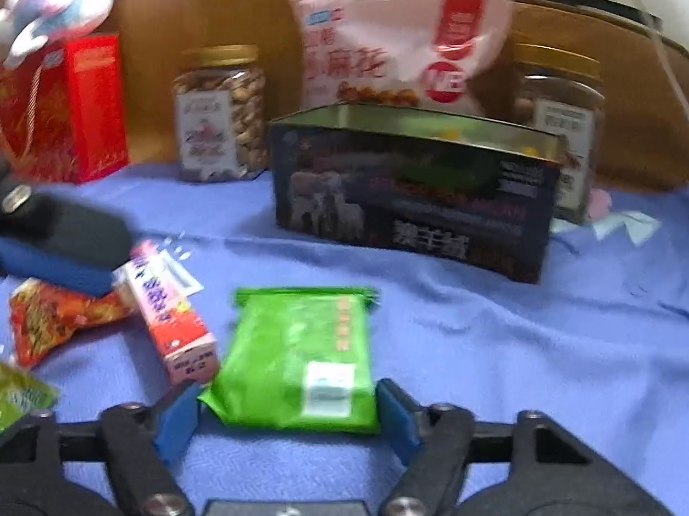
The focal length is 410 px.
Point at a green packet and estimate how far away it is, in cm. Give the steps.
Position in the image: (301, 355)
Opposite edges: (221, 361), (371, 361)
Size in pixels = 371 - 221 = 150 px
True size: about 5.2 cm
Depth = focal length * true size / size in pixels = 410 * 5.2 / 150 = 14.2 cm
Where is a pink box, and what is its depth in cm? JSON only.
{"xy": [169, 317], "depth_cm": 16.3}
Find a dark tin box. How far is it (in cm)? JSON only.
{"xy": [406, 196], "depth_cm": 22.2}
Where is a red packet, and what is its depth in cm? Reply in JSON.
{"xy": [59, 317], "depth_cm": 18.2}
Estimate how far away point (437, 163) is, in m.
0.201
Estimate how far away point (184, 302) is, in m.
0.171
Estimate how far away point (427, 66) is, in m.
0.290
